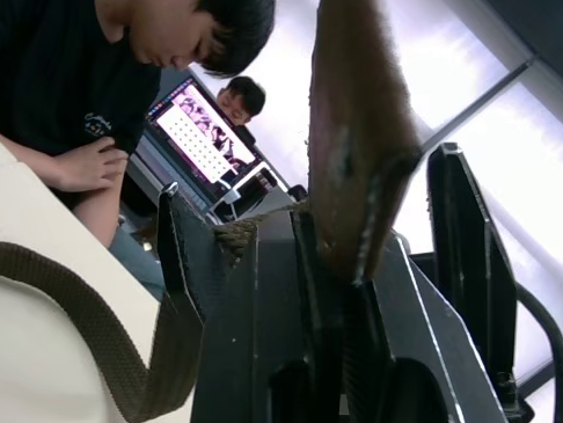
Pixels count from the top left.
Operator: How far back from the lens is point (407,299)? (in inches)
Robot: 2.5 inches
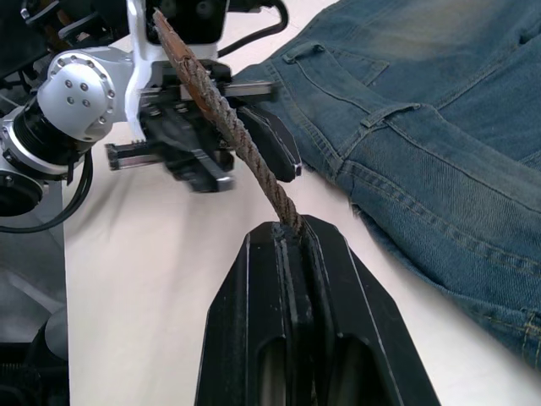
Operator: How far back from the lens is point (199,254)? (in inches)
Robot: 11.4 inches
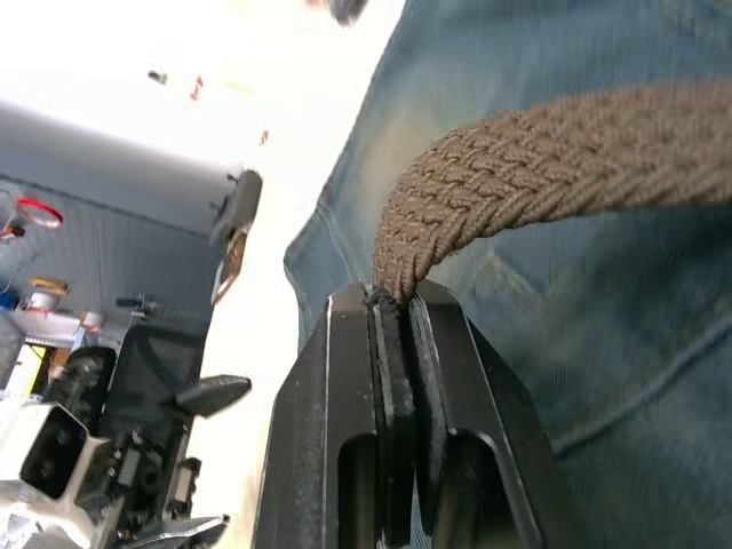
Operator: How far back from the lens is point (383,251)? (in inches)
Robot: 3.3 inches
